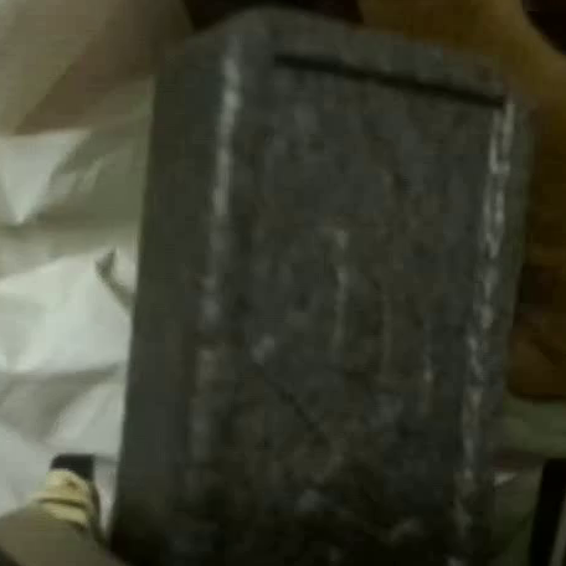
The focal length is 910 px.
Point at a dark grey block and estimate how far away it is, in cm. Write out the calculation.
Position in the image: (318, 327)
Edges: (132, 332), (503, 369)
Apparent span = √((503 − 132)² + (369 − 332)²) = 373 px
True span ≈ 5.4 cm
Distance from the camera = focal length × true span ÷ apparent span = 910 × 5.4 ÷ 373 = 13.2 cm
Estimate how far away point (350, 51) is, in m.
0.12
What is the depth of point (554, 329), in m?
0.16
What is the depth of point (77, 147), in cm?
15.0
